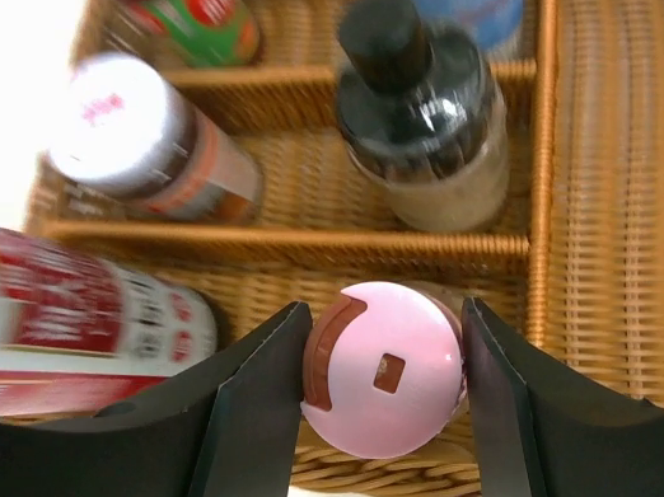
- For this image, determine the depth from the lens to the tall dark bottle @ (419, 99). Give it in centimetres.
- Approximately 16.0 cm.
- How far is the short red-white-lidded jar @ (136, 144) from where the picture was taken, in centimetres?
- Approximately 20.9 cm.
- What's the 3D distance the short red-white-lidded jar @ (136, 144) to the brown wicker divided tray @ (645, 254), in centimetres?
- Approximately 23.7 cm.
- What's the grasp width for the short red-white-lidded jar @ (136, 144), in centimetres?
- Approximately 5.6 cm.
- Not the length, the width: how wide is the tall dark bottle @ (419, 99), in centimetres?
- Approximately 6.0 cm.
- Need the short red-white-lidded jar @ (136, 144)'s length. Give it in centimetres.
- Approximately 10.2 cm.
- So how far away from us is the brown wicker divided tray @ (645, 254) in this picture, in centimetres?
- Approximately 24.3 cm.
